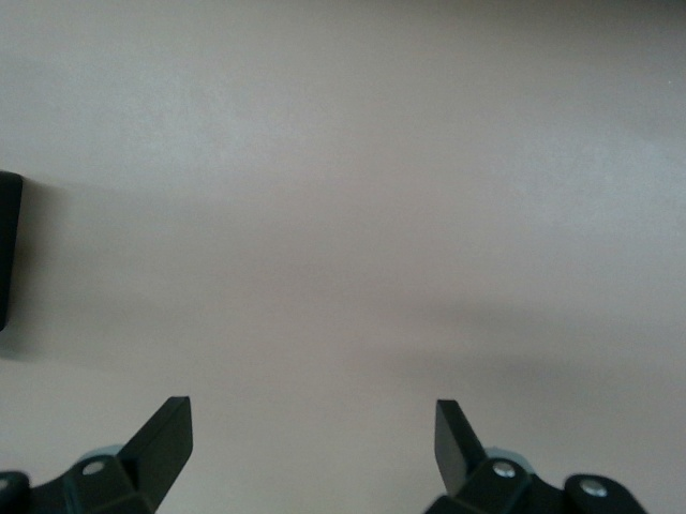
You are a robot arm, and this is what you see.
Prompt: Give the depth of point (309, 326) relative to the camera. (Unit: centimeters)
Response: About 57.1 centimeters.

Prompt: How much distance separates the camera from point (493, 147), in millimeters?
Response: About 536 millimeters.

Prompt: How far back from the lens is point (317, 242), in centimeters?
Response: About 55.6 centimeters.

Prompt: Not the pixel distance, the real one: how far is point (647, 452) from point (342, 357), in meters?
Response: About 0.455 meters.

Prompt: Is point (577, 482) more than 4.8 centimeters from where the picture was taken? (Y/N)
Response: Y.

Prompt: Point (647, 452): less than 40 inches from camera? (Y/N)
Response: Y.

